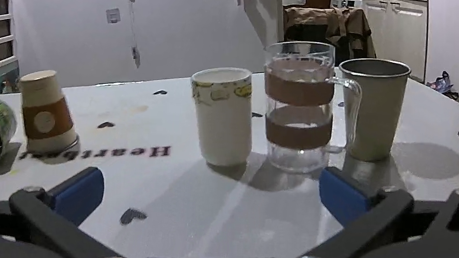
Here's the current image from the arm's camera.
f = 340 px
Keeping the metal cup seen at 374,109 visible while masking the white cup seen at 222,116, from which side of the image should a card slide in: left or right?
Left.

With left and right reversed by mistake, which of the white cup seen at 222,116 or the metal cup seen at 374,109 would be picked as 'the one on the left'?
The metal cup.

